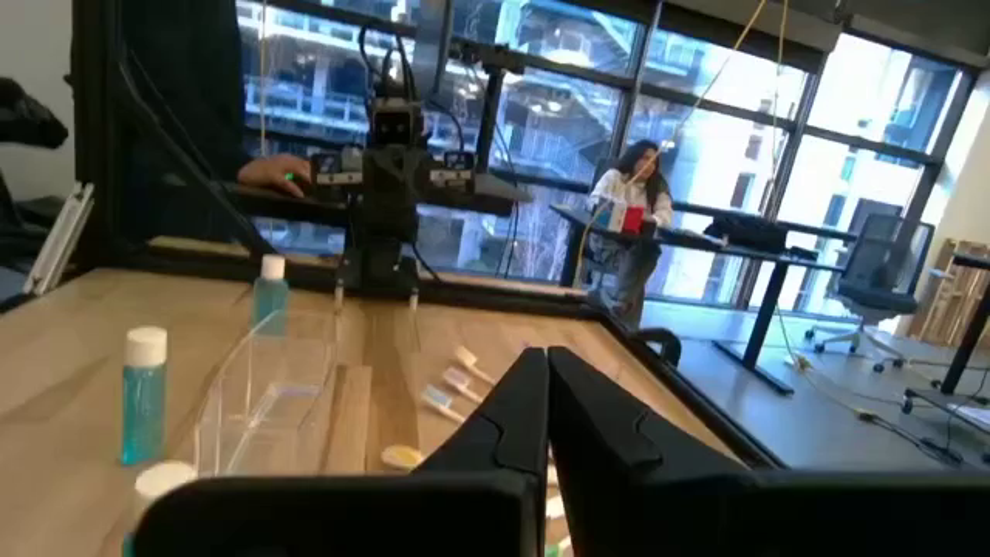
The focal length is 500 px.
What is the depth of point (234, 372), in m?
0.474
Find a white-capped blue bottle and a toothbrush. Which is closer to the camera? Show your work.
White-capped blue bottle: at (146, 353), depth ≈ 32.4 cm
Toothbrush: at (455, 379), depth ≈ 52.7 cm
Depths: 32.4 < 52.7
Closer: white-capped blue bottle
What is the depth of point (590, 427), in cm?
7.1
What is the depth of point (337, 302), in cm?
69.4
